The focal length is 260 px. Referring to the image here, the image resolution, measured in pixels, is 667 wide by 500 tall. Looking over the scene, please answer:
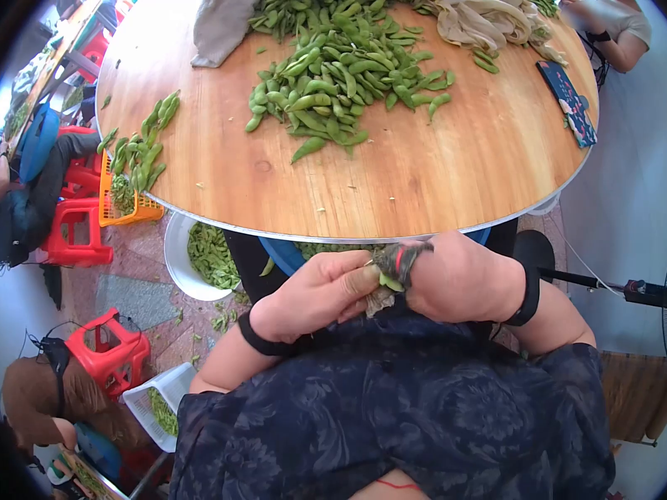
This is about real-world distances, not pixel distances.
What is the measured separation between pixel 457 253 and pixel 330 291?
0.102 m

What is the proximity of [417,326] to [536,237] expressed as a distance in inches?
45.64

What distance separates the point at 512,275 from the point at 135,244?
1.511 m

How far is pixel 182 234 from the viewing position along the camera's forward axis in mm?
747

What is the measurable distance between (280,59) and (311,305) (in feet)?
0.963

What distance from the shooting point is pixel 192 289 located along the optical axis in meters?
0.729

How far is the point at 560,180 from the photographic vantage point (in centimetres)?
24.8

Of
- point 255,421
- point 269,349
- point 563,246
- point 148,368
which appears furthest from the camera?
point 148,368

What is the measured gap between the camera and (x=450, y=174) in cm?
25.4

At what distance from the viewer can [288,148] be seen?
0.259 meters

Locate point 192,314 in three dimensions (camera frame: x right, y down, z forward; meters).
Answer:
(-0.674, 0.303, 1.056)

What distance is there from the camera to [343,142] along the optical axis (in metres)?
0.245

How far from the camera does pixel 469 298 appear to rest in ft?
0.555

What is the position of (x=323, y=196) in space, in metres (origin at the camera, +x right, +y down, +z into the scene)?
(-0.011, -0.055, 0.260)

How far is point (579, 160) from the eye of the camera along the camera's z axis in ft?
0.799

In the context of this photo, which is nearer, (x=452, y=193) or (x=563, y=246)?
(x=452, y=193)

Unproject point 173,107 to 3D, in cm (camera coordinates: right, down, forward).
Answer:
(-21.7, -18.9, 25.2)

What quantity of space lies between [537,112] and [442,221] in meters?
0.251

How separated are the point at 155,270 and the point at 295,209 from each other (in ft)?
3.879

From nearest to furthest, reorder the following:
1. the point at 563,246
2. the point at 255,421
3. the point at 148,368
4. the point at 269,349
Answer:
1. the point at 255,421
2. the point at 269,349
3. the point at 563,246
4. the point at 148,368

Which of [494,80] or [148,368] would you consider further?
[148,368]

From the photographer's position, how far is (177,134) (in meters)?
0.260
